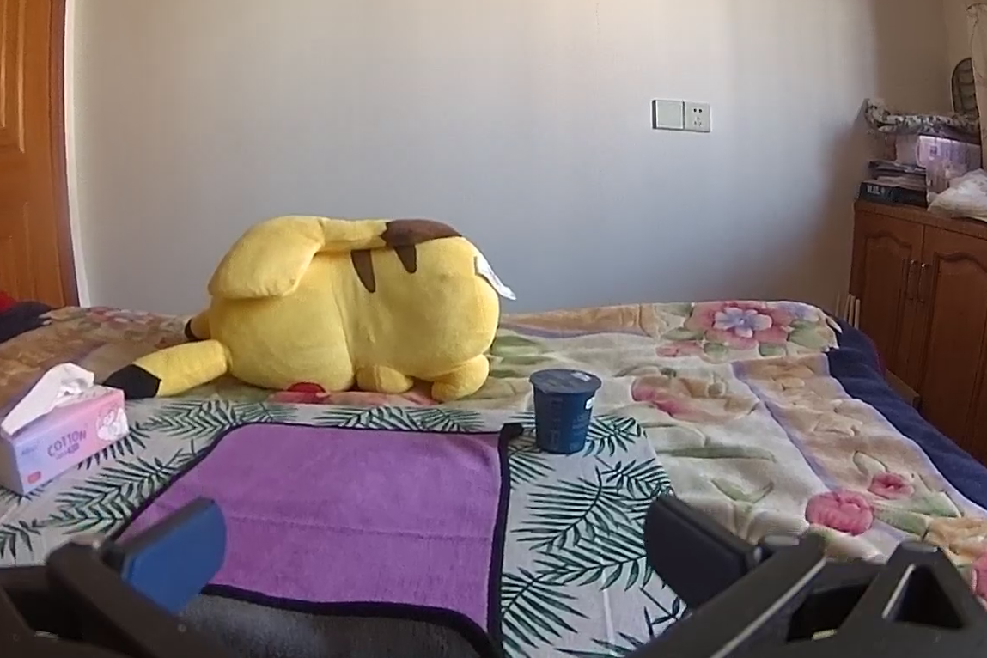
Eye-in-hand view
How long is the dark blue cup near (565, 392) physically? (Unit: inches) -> 3.1 inches.
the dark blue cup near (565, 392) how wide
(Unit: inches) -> 2.0 inches.
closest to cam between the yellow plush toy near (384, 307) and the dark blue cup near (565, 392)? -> The dark blue cup.
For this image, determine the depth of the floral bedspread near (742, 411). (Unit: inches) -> 27.4 inches.
